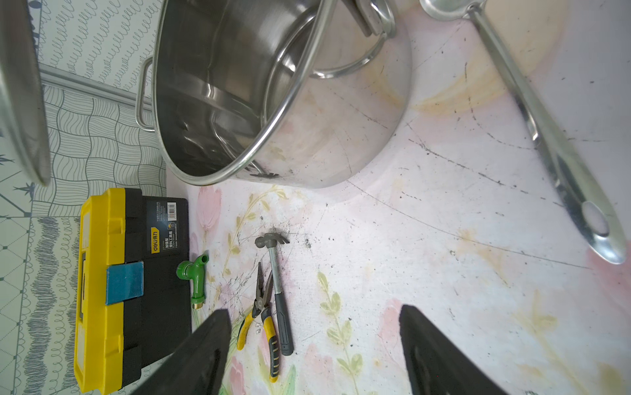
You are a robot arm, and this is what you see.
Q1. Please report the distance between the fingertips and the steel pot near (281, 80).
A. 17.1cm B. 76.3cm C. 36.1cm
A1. C

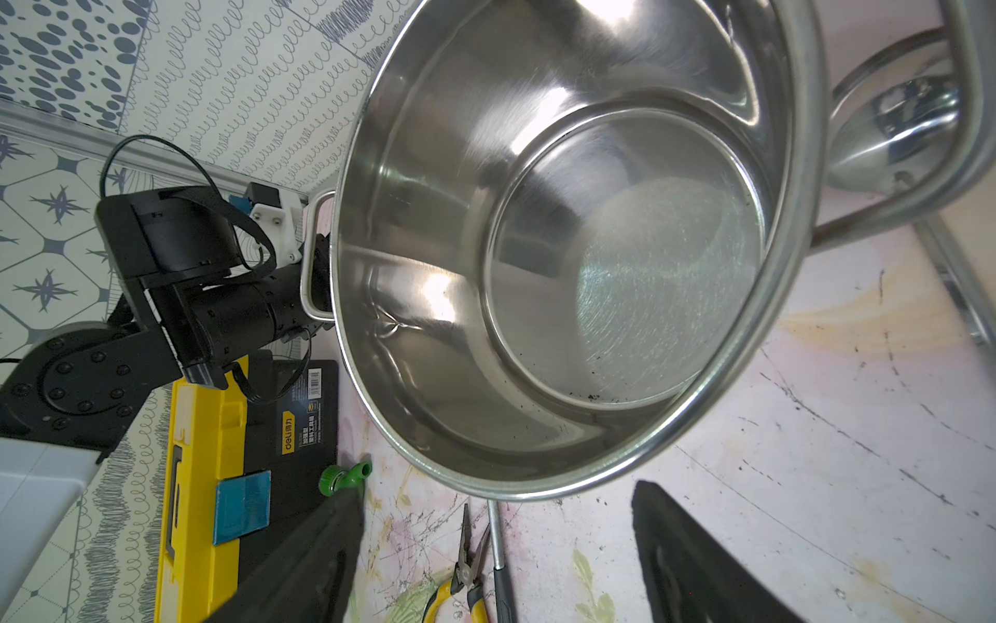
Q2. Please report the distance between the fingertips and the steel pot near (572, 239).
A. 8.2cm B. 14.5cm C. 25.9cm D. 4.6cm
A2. C

